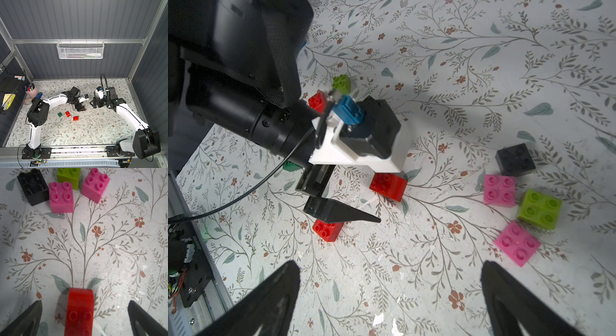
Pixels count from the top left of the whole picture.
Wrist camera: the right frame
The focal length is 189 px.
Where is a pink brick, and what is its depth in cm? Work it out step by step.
Position in the image: (517, 242)
Endpoints: (506, 255), (527, 231)
Size in pixels = √((527 - 506)² + (255 - 231)²) = 32 px
Actual size ≈ 3.2 cm
Distance from the camera = focal length × actual size / size in pixels = 189 × 3.2 / 32 = 18.9 cm
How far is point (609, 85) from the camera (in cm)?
22.9
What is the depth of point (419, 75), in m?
0.340
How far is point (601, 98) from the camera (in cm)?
22.8
